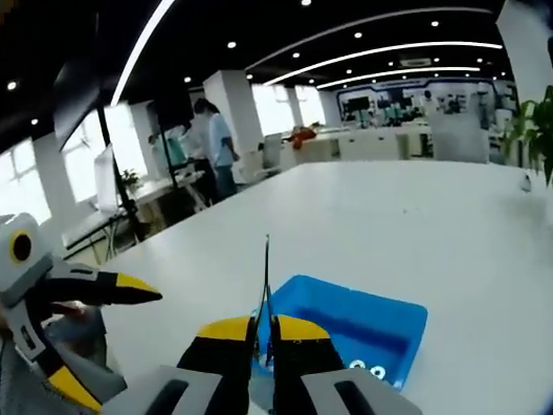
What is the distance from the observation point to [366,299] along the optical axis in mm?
202

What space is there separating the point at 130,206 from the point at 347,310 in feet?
2.827

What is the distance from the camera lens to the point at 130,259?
51.8 cm

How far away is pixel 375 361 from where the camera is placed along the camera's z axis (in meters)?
0.169

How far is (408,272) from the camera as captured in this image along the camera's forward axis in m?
0.279

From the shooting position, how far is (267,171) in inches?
87.55

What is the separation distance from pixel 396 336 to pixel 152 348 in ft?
1.016

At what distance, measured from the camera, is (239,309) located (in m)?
0.293

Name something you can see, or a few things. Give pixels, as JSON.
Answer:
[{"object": "slim silver metal tweezers", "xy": [266, 276]}]

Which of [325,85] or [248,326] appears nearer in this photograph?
[248,326]

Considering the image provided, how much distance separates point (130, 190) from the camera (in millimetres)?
2394

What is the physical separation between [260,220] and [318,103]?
524.4 cm

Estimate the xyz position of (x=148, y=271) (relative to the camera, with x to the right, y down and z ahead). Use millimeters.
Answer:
(-296, 151, 437)

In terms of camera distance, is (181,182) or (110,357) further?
(181,182)

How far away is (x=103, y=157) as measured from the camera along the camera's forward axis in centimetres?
63.8

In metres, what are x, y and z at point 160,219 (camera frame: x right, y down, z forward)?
(-1.465, 0.155, 2.537)

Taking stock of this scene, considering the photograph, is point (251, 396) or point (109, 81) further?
point (109, 81)

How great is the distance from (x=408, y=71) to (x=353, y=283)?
5733 mm
